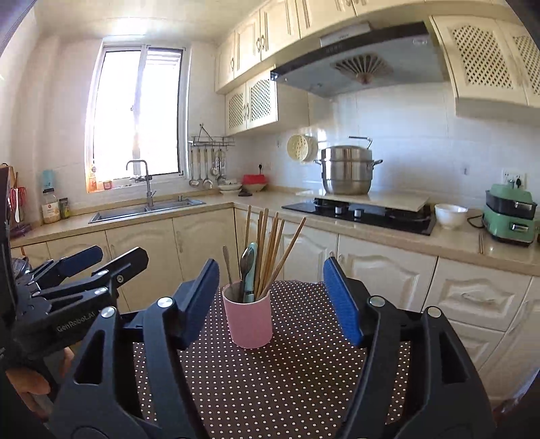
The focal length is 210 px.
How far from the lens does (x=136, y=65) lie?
1277 mm

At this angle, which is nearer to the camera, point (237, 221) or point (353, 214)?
point (353, 214)

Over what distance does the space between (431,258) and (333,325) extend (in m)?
0.413

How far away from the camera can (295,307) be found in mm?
437

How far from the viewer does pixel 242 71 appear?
1.347 metres

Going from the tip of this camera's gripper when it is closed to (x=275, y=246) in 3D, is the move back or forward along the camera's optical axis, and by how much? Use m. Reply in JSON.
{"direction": "forward", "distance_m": 0.233}

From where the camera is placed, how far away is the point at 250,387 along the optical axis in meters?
0.228

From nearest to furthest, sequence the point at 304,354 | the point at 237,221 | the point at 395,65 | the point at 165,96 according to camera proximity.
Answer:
the point at 304,354 → the point at 395,65 → the point at 237,221 → the point at 165,96

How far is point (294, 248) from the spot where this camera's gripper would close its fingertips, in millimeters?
893

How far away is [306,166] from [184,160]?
3.477 ft

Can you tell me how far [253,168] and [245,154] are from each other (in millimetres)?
161

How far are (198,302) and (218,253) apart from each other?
4.423 feet

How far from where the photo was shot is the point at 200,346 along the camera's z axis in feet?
1.016

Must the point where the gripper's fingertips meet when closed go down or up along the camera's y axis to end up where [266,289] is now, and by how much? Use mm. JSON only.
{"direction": "down", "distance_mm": 98}

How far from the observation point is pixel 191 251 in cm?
123.1

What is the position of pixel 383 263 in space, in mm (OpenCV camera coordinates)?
(404, 193, 652)

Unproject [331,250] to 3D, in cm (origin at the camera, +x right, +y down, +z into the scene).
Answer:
(25.1, 16.9, 82.9)

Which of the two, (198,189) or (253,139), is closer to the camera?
(198,189)

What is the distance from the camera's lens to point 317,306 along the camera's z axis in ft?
1.420

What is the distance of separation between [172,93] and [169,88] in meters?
0.068

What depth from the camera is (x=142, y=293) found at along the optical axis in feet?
3.364

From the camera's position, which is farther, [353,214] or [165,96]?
[165,96]

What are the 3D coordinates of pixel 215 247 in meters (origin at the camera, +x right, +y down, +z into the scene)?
(-0.368, 0.253, 1.342)

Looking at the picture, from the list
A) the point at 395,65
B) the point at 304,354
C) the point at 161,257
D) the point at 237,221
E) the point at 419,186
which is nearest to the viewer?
the point at 304,354

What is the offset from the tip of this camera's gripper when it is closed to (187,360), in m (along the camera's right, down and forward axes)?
(-0.147, 0.226, 0.142)

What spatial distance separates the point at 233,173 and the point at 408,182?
1.519 m

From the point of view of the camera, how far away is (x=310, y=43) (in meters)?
0.914
